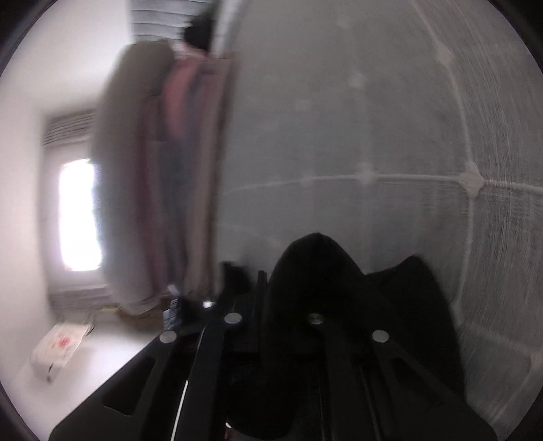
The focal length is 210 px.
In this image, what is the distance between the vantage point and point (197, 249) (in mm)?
618

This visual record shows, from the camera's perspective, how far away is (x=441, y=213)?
0.235ft

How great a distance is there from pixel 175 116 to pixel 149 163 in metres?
0.141

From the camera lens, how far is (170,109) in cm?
39.8

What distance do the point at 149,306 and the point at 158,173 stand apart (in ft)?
1.778

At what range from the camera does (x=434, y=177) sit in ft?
0.239

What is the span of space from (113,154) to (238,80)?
35.1cm

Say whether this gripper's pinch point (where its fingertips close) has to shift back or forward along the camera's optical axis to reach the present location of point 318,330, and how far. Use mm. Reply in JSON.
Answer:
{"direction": "back", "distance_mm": 50}

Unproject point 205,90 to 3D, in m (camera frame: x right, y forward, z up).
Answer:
(-0.152, 0.387, 0.313)

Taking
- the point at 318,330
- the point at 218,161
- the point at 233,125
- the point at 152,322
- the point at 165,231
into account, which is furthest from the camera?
the point at 152,322

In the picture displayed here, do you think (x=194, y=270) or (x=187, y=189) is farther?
(x=194, y=270)

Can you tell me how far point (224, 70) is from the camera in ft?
1.225

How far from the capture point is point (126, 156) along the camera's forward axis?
413 mm

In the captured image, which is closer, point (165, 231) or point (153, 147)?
point (153, 147)

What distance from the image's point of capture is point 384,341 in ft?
0.218

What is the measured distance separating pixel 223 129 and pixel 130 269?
1.766 ft

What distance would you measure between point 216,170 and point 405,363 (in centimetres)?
51.3

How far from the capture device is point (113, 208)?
0.459 meters

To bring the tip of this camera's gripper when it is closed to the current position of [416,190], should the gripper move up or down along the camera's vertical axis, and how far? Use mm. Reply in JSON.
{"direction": "up", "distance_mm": 54}

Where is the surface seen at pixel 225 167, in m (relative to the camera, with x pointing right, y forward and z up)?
(-0.099, 0.424, 0.127)

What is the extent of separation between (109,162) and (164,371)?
548mm

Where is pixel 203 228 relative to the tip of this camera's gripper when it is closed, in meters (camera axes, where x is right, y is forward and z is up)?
(-0.199, 0.451, 0.032)

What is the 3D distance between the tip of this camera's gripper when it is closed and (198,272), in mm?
605

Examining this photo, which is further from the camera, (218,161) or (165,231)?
(165,231)

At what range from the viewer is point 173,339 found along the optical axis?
2.89 inches

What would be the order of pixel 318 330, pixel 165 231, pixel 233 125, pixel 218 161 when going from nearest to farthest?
pixel 318 330
pixel 233 125
pixel 218 161
pixel 165 231

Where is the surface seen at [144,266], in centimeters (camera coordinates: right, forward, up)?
(-44.8, 62.3, -13.9)
